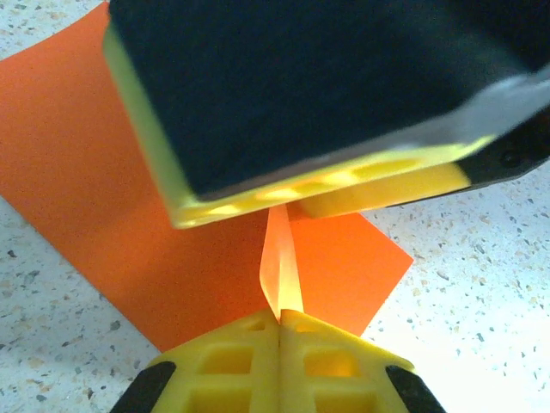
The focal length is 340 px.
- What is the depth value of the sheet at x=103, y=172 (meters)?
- About 0.143m.
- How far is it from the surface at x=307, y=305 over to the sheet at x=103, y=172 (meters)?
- About 0.104m.
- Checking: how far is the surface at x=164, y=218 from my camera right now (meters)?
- About 0.141m.
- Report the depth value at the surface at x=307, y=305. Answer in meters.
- About 0.139m.
